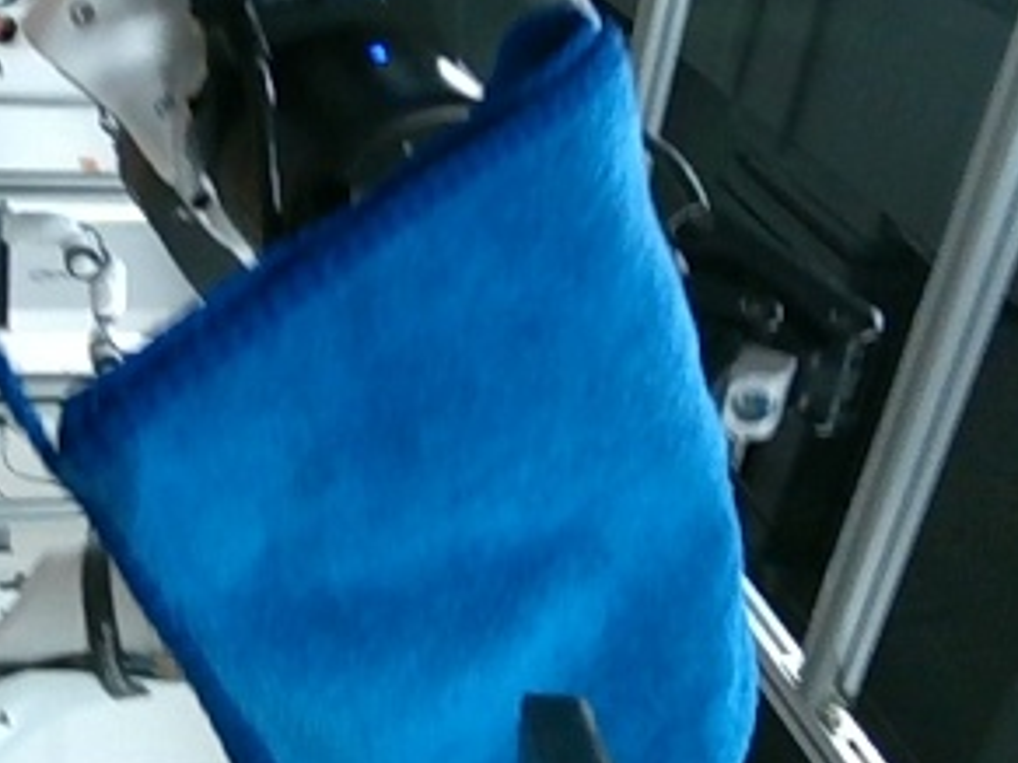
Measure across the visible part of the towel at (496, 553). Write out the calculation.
Physical size ~ 11.0 cm
Edges: (211, 719), (720, 425)
Size in the image = sqrt((720 - 211)**2 + (719 - 425)**2) = 588 px
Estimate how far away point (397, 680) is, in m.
0.233
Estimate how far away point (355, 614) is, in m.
0.228
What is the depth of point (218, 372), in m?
0.213
